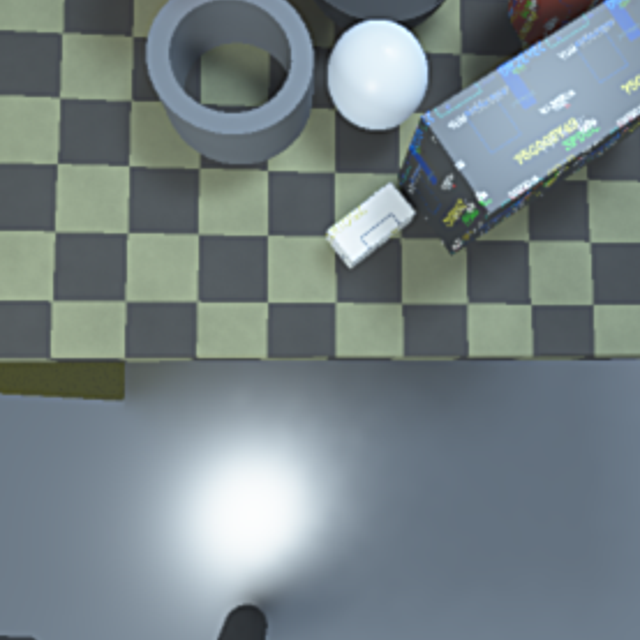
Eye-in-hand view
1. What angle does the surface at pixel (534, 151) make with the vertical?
around 90°
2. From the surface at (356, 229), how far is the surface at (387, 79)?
around 9 centimetres
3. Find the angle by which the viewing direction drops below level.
around 81°
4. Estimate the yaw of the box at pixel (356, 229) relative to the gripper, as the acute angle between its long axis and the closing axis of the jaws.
around 41°
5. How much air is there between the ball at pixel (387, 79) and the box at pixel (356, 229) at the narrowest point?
around 4 centimetres
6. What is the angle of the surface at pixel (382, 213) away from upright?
around 90°
